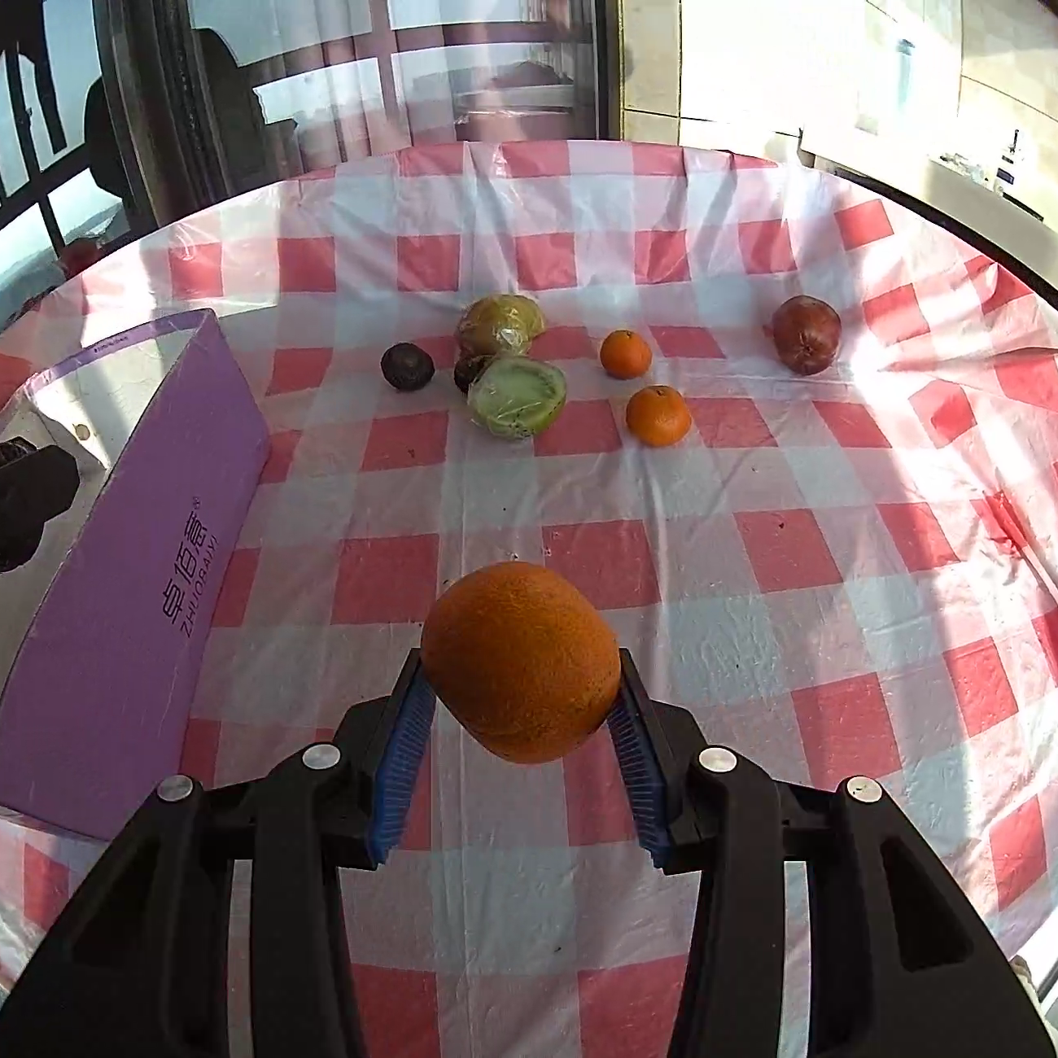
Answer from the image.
To slide the dark red apple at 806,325 until it touches the green fruit at 517,398, which way, left or right, must the dark red apple be pushed as seen in the image? Left
Which side of the green fruit at 517,398, left or right from the camera's view, is farther from the dark red apple for a hand to reach in? Left
If the photo is rotated 90 degrees clockwise, which ends up farther right: the dark red apple or the orange at 517,655? The dark red apple
